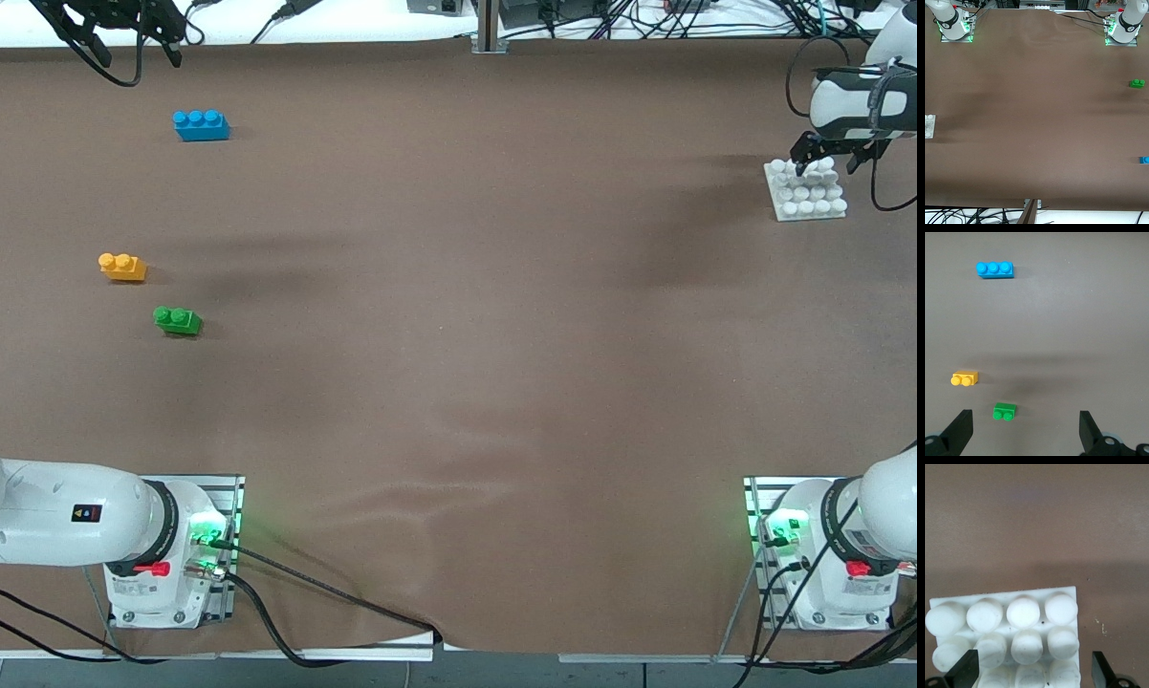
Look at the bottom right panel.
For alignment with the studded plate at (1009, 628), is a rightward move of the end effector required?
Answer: no
